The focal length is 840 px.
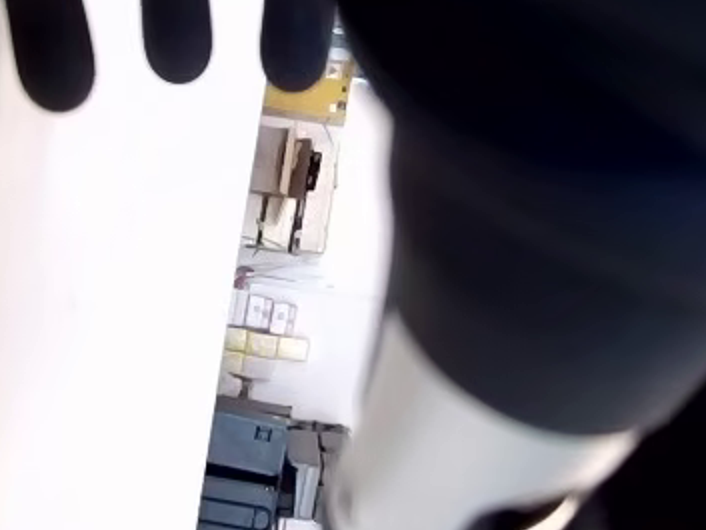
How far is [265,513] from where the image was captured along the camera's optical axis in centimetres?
345.4

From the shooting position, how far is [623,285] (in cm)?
9.7

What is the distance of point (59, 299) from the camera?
229mm

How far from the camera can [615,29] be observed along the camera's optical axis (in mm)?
79

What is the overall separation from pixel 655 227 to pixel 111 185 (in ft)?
0.68

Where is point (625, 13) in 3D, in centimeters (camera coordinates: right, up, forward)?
(2.7, 2.5, 7.7)

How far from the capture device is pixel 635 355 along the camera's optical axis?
10.6 cm

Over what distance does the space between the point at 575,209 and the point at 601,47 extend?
0.02m

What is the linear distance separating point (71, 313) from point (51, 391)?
0.082 ft

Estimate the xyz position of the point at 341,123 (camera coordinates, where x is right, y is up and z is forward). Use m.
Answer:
(-0.056, 0.702, 4.134)

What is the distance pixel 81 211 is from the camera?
0.24 m

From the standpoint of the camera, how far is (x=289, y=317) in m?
4.21

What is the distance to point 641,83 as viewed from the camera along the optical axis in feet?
0.27

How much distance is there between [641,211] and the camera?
88 millimetres

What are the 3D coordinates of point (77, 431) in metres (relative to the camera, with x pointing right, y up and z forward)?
(-0.093, -0.057, 0.271)
